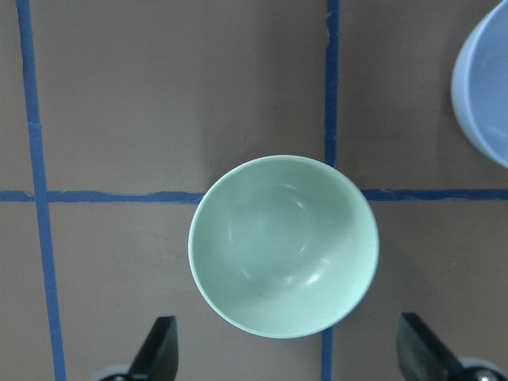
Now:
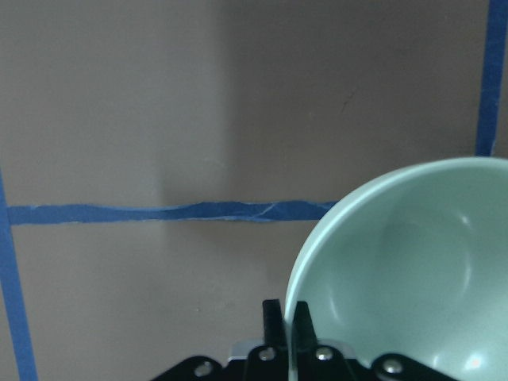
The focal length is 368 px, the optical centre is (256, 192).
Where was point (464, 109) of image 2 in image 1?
[316, 141]
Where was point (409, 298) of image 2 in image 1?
[284, 252]
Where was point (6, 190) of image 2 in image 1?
[47, 181]
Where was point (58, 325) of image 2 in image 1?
[72, 266]
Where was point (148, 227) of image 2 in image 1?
[130, 206]
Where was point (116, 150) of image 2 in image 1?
[113, 159]
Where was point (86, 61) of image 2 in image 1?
[98, 109]
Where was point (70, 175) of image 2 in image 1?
[85, 173]
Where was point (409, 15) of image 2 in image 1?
[280, 88]
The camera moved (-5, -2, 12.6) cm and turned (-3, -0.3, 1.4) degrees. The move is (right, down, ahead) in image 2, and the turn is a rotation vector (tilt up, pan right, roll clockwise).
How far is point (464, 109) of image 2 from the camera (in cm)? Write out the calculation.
In image 1: (316, 141)
Lens distortion: small
Corrected for the turn = (316, 141) rotated by (3, 0.3, -1.4) degrees = (317, 120)
Disparity in x = 317 − 464 = -147 px
Pixels from centre = 317 − 256 = 61 px
Depth = (focal length × move right − pixels from centre × move ahead) ÷ disparity = (368 × (-5) − 61 × 12.6) ÷ (-147) = (-1840 − 768.6) ÷ (-147) = -2608.6 ÷ (-147) = 17.7 cm
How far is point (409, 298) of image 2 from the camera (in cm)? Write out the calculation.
In image 1: (284, 252)
Lens distortion: small
Corrected for the turn = (284, 252) rotated by (3, 0.3, -1.4) degrees = (287, 232)
Disparity in x = 287 − 409 = -122 px
Pixels from centre = 287 − 256 = 31 px
Depth = (focal length × move right − pixels from centre × move ahead) ÷ disparity = (368 × (-5) − 31 × 12.6) ÷ (-122) = (-1840 − 390.6) ÷ (-122) = -2230.6 ÷ (-122) = 18.3 cm
